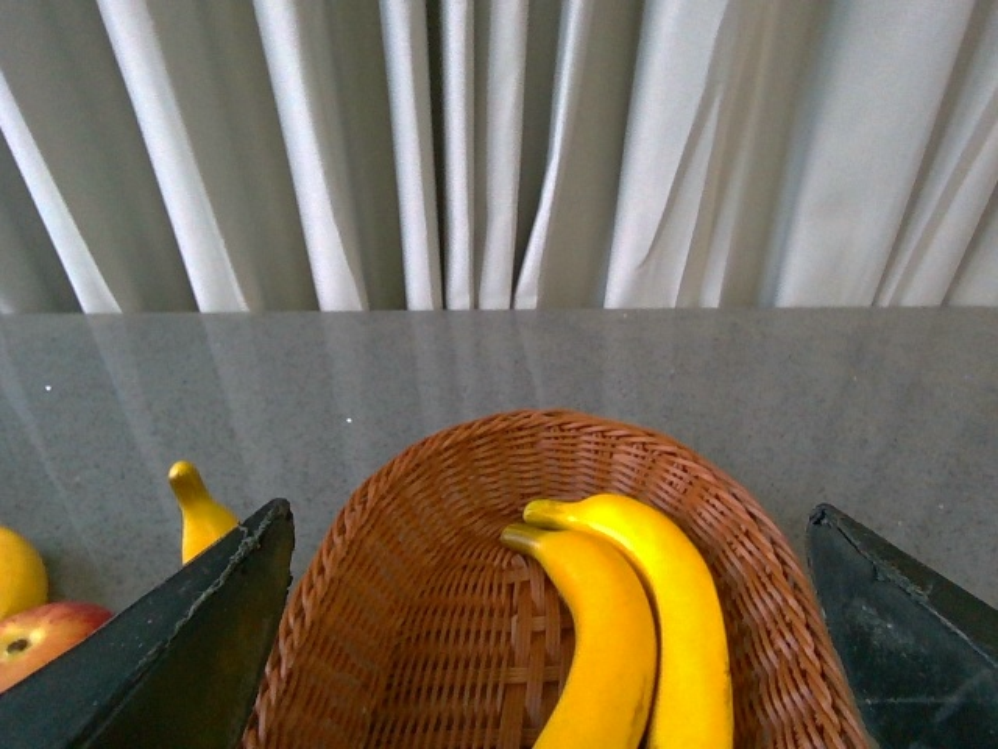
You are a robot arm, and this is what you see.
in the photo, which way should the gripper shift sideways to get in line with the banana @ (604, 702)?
right
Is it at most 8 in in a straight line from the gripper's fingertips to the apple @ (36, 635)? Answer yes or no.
no
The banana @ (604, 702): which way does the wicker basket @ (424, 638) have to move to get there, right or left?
right
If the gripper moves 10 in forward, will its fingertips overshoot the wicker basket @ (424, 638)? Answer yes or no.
yes
